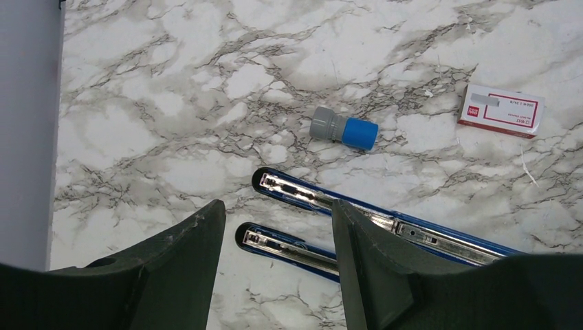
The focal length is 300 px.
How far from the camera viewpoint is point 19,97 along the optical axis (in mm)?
392

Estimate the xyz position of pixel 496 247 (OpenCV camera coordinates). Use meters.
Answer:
(0.175, 0.069, 0.256)

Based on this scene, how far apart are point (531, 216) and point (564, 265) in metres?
0.304

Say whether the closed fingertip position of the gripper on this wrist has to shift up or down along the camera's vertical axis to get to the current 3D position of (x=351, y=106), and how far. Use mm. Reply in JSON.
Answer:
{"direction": "up", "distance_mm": 86}

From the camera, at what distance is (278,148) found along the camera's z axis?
32.8 centimetres

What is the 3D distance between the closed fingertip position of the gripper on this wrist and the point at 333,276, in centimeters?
14.9

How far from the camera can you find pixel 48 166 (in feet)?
1.330

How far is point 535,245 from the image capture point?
267 mm

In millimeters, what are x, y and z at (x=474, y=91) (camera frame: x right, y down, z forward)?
(178, -76, 291)

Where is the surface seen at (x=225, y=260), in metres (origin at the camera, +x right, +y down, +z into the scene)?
(-0.073, 0.097, 0.316)

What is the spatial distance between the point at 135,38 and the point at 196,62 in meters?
0.104

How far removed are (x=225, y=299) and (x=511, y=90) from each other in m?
0.360

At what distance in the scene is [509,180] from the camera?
280mm

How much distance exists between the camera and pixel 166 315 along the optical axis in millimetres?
78

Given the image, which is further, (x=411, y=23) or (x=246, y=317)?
(x=411, y=23)

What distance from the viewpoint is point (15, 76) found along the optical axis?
0.391 meters

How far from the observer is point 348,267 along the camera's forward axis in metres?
0.112

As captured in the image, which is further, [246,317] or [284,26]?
[284,26]

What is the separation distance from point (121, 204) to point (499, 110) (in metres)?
0.420

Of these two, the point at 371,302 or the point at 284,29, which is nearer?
the point at 371,302

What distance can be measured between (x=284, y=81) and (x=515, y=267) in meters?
0.329

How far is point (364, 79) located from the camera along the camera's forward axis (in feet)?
1.067

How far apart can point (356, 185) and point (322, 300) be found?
118 millimetres

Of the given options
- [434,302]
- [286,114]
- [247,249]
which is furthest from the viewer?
[286,114]

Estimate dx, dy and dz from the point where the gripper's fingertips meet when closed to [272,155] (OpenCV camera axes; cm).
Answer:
(-1.6, -3.4, 17.9)

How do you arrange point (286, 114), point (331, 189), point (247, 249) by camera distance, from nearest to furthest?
1. point (247, 249)
2. point (331, 189)
3. point (286, 114)

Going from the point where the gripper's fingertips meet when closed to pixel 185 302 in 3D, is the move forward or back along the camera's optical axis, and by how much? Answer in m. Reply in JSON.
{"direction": "back", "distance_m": 0.057}
